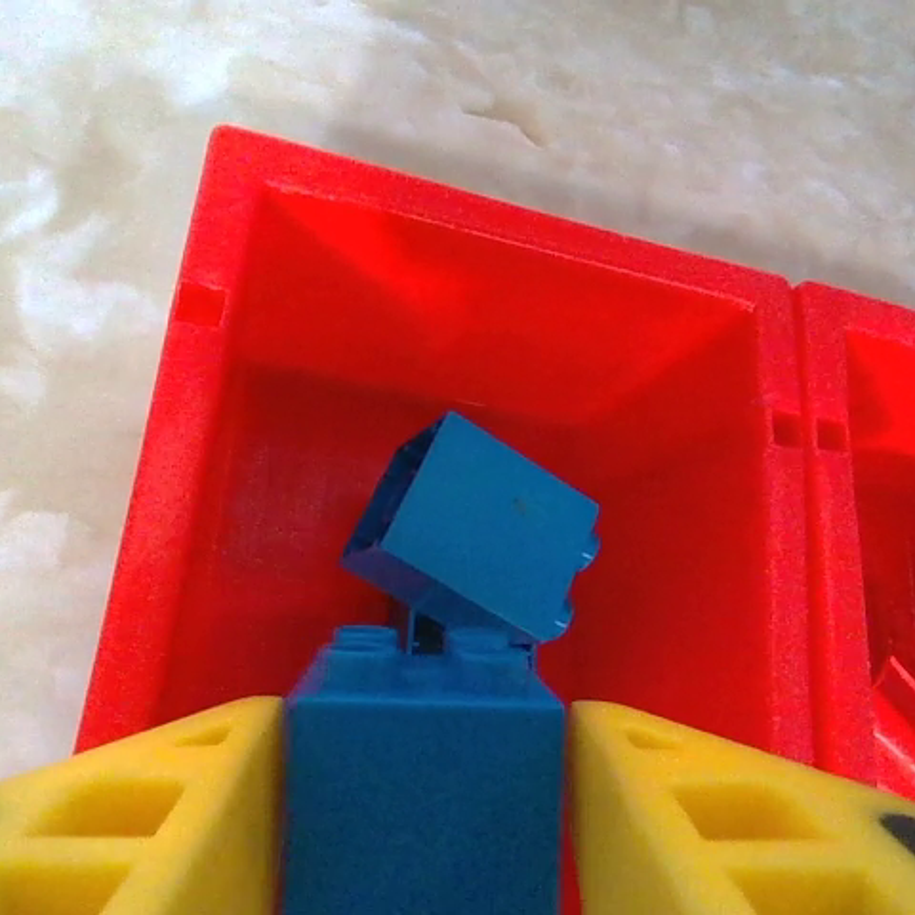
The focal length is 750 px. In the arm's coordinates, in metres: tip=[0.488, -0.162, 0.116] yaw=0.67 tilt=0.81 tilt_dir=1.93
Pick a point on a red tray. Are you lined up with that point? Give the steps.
Red tray: at (361, 300)
Spot straight below the gripper: (428, 737)
Offset right in the image ≈ -0.001 m
Offset up in the image ≈ 0.084 m
Image right, in the arm's axes = (cos(yaw), sin(yaw)) = (cos(0.67), sin(0.67)) = (0.784, 0.621)
Image up, in the arm's axes = (-sin(yaw), cos(yaw)) = (-0.621, 0.784)
Move = offset right × image right + offset up × image up = -0.001 × (0.784, 0.621) + 0.084 × (-0.621, 0.784) = (-0.053, 0.065) m
New position = tip + move = (0.488, -0.162) + (-0.053, 0.065) = (0.435, -0.097) m
Distance to move = √((-0.053)² + 0.065²) = 0.084 m
Lined up (within 0.02 m)? 0.084 ≥ 0.02, so no
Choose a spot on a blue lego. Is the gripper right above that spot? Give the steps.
Blue lego: at (424, 757)
Spot straight below the gripper: (428, 737)
Offset right in the image ≈ -0.004 m
Offset up in the image ≈ -0.002 m
Image right, in the arm's axes = (cos(yaw), sin(yaw)) = (cos(0.67), sin(0.67)) = (0.784, 0.621)
Image up, in the arm's axes = (-sin(yaw), cos(yaw)) = (-0.621, 0.784)
Move = offset right × image right + offset up × image up = -0.004 × (0.784, 0.621) + (-0.002) × (-0.621, 0.784) = (-0.002, -0.004) m
New position = tip + move = (0.488, -0.162) + (-0.002, -0.004) = (0.486, -0.166) m
Distance to move = √((-0.002)² + (-0.004)²) = 0.004 m
Lined up (within 0.02 m)? 0.004 < 0.02, so yes
